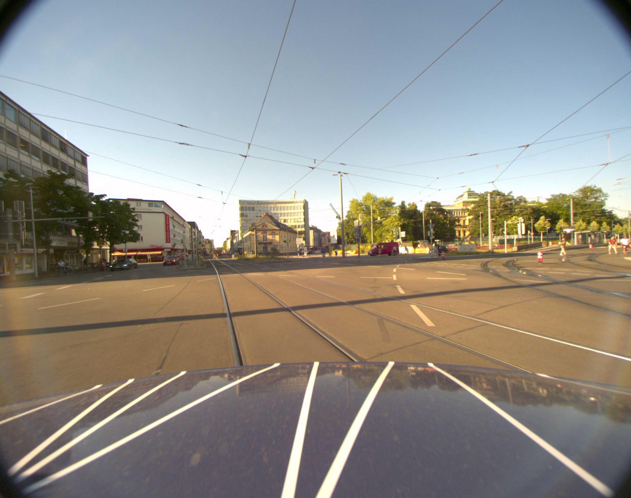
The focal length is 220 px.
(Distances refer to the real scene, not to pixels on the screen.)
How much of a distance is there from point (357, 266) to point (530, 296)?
12.7 metres

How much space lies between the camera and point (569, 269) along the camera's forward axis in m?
12.1

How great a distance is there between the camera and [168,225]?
58.7 meters

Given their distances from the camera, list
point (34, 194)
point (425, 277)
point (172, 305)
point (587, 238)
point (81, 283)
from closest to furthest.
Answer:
point (172, 305) → point (425, 277) → point (81, 283) → point (34, 194) → point (587, 238)

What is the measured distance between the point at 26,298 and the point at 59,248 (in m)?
28.7

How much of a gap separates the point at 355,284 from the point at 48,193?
31753 millimetres

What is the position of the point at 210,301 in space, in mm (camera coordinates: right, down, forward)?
(-3676, 1724, 7650)

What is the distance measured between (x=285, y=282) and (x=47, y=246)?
29.4 meters

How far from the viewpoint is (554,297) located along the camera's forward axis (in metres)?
6.53

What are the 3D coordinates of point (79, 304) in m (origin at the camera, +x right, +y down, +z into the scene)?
(-8.27, 1.85, 7.72)

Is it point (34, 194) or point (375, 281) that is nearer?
point (375, 281)

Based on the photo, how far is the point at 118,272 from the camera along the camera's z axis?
78.2ft

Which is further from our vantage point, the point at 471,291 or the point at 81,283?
the point at 81,283

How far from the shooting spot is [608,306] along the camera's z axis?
547 centimetres

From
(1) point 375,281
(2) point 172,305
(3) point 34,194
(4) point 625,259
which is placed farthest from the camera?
(3) point 34,194

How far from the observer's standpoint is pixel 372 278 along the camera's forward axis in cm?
1158

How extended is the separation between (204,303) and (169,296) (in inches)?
102

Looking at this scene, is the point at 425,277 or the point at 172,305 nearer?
the point at 172,305

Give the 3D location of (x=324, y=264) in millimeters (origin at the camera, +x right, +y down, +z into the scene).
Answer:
(779, 1363, 22684)

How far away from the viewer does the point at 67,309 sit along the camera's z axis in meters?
7.06

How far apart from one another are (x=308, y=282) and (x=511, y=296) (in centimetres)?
762

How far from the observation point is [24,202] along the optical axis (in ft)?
70.7

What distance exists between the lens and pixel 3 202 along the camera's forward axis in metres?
18.9
